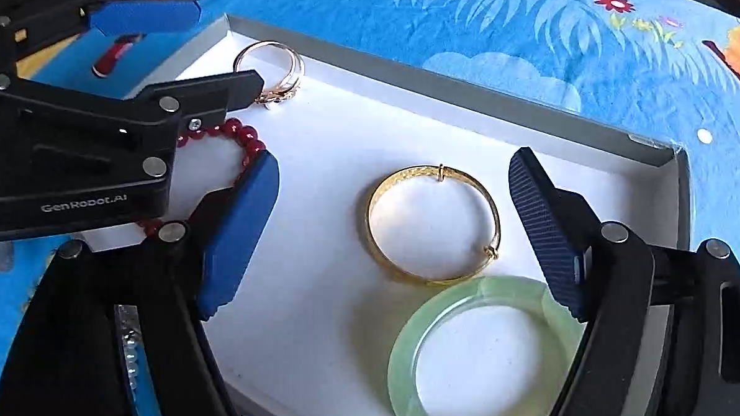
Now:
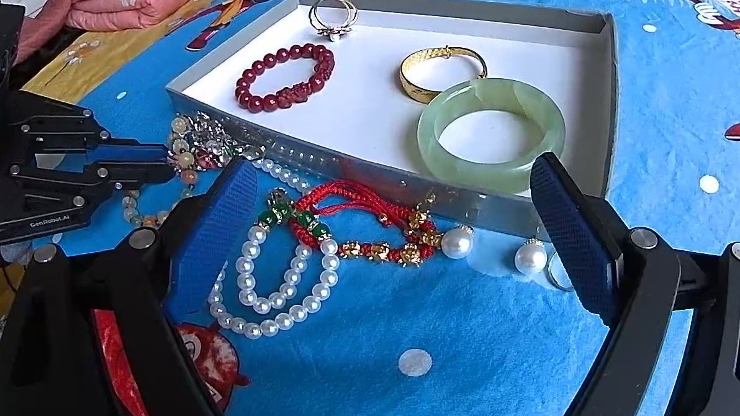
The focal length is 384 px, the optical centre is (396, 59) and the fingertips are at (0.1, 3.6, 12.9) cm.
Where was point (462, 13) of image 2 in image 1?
[468, 102]
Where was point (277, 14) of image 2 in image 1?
[199, 47]
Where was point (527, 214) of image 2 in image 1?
out of view
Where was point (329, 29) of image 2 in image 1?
[265, 91]
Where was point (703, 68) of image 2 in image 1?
out of view
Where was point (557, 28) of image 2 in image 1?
[603, 149]
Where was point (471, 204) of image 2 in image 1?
out of view
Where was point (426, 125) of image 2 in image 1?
[404, 372]
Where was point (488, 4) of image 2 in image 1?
[511, 99]
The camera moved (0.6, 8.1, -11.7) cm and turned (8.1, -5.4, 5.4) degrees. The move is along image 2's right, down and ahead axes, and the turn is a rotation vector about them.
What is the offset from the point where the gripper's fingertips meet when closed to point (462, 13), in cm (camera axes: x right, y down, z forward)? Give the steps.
Match in image 1: (468, 102)
Lens distortion: small
With the camera's turn undone = (468, 102) rotated by (-8.1, 5.4, -5.4) degrees = (515, 151)
Parallax in y = 151 − 13 = 138 px
Pixels from centre = 151 − 59 = 92 px
Depth = (focal length × move down − pixels from centre × move ahead) ÷ parallax = (384 × 8.1 − 92 × (-11.7)) ÷ 138 = (3110.4 − (-1076.4)) ÷ 138 = 4186.8 ÷ 138 = 30.3 cm
Right of the camera ≈ 5.4 cm
Down from the camera ≈ -3.7 cm
From the fingertips = (right, down, depth) − fingertips = (5.4, -3.7, 30.3) − (0.1, 3.6, 12.9) = (5.3, -7.3, 17.4) cm
Between the fingers? no
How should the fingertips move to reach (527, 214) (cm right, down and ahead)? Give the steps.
Match in image 1: out of view, so can't triangulate
Depth ≈ 14.2 cm
Right of the camera ≈ 5.4 cm
Down from the camera ≈ 6.4 cm
From the fingertips = (right, down, depth) − fingertips = (5.4, 6.4, 14.2) − (0.1, 3.6, 12.9) = (5.3, 2.8, 1.3) cm
Between the fingers? no
